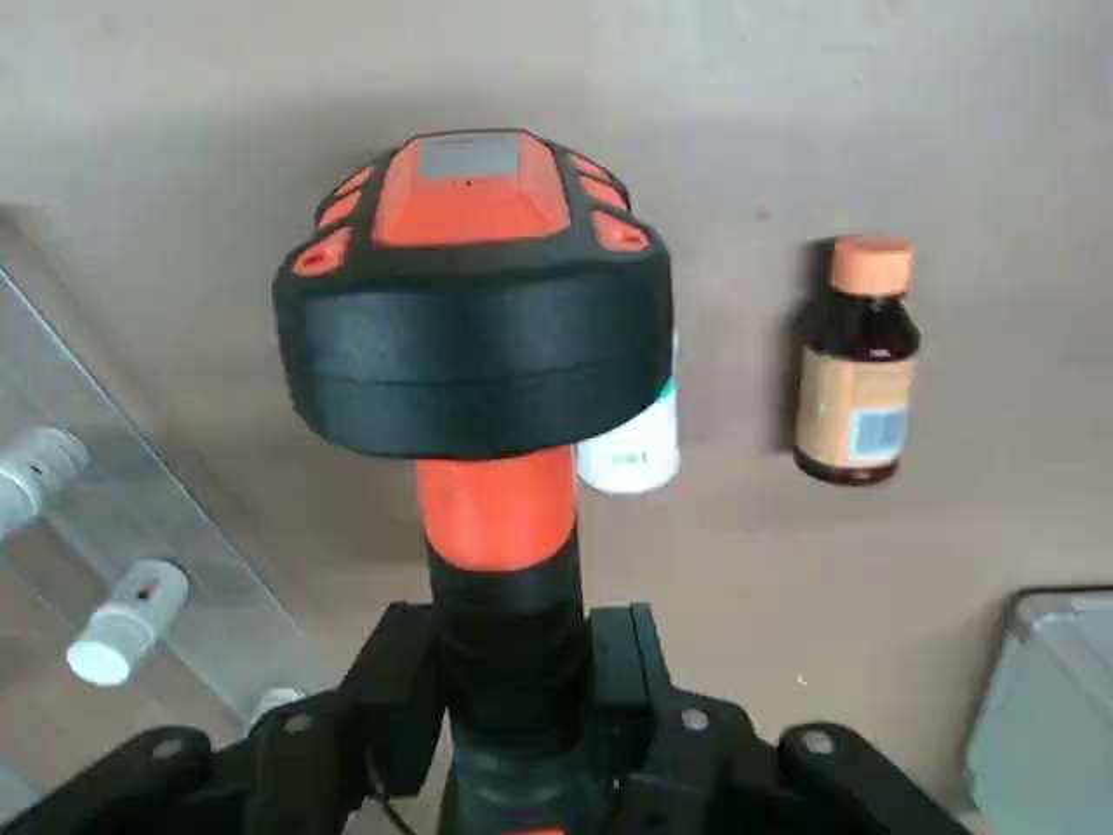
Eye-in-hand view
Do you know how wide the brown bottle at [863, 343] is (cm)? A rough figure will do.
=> 4 centimetres
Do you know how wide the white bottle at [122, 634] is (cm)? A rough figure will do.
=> 3 centimetres
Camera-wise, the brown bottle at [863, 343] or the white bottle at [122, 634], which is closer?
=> the brown bottle
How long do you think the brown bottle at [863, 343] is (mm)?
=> 100 millimetres
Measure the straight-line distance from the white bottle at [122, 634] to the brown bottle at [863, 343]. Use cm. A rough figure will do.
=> 35 centimetres
